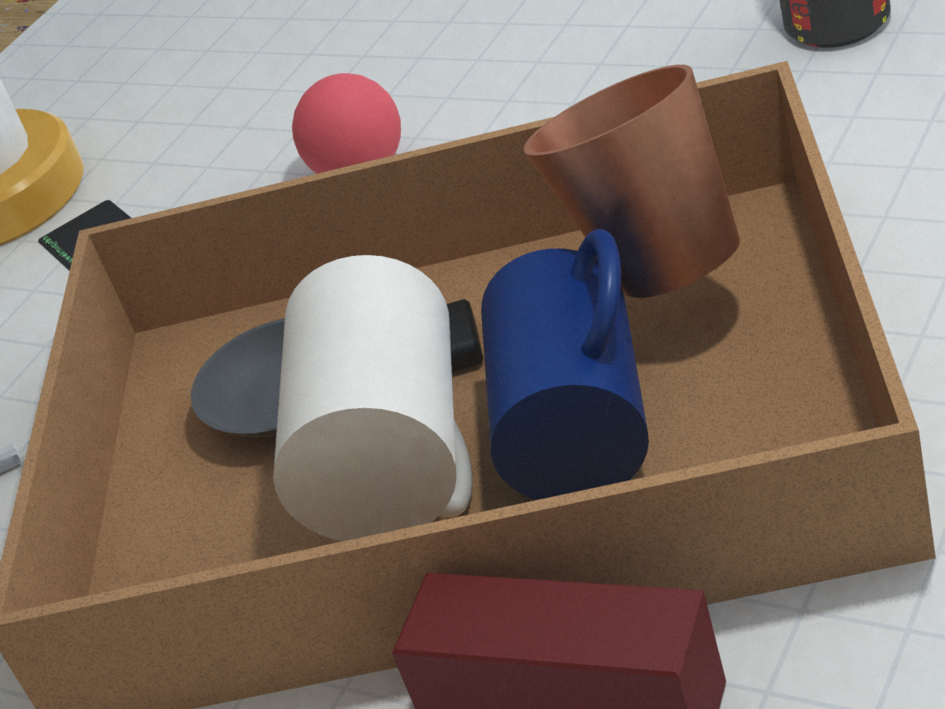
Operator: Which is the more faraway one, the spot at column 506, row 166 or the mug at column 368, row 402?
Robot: spot at column 506, row 166
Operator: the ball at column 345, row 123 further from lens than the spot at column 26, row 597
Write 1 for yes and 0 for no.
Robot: 1
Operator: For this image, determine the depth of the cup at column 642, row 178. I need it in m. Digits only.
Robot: 0.842
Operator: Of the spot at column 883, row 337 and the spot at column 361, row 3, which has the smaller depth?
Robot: spot at column 883, row 337
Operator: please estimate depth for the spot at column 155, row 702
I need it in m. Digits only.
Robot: 0.800
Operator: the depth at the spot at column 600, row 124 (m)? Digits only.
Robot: 0.914
